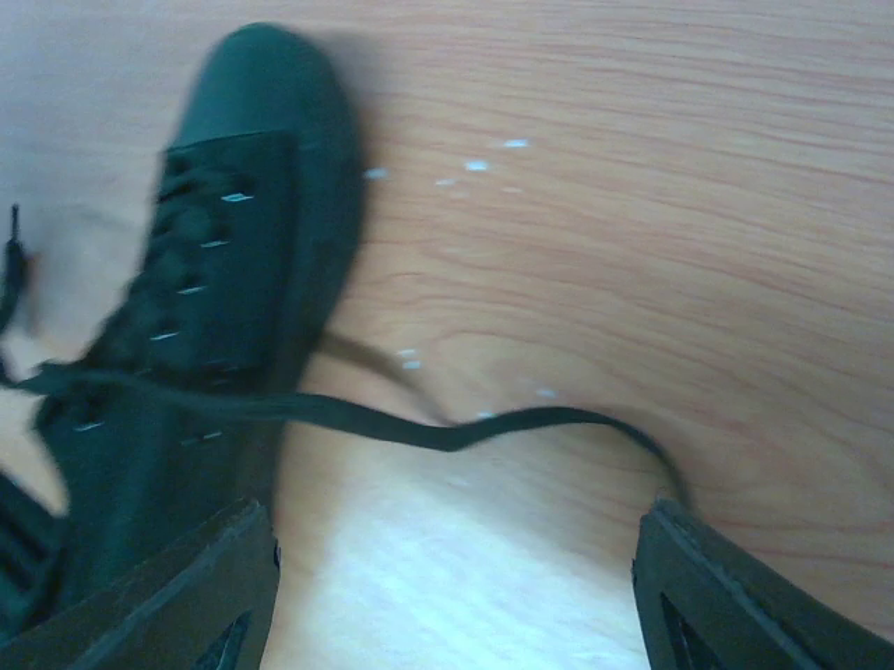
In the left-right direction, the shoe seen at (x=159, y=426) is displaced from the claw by 8.7 centimetres left.
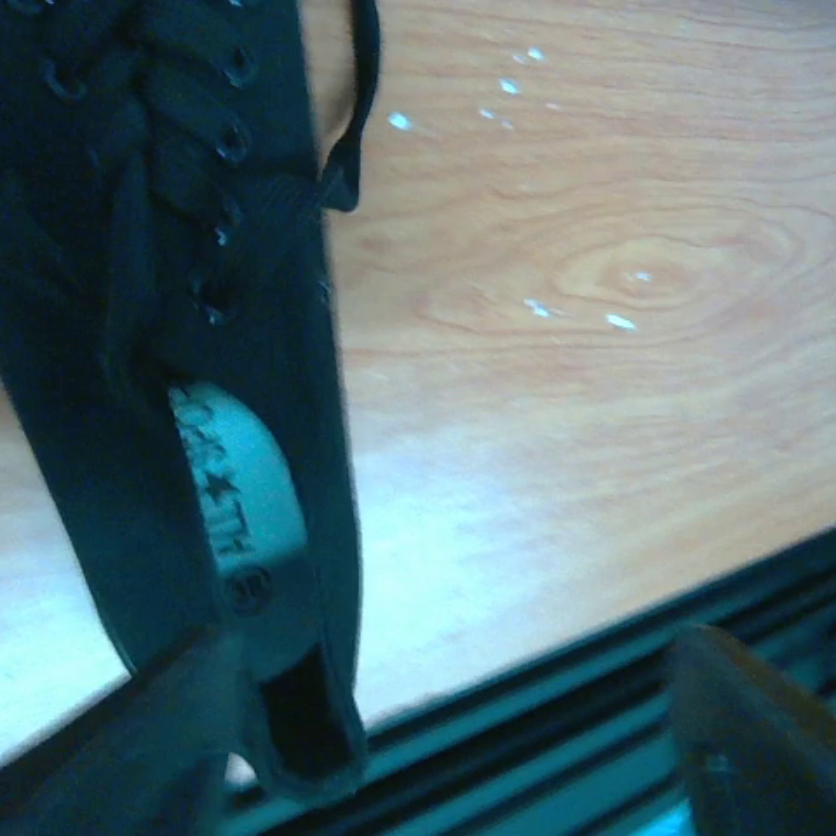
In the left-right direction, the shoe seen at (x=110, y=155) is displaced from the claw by 7.4 centimetres left.
